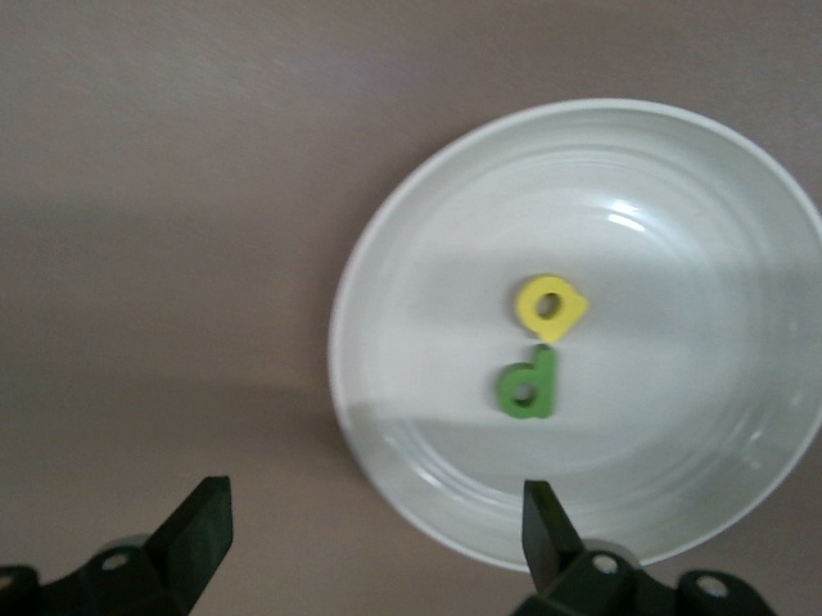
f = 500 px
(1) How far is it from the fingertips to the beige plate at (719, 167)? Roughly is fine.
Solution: 17 centimeters
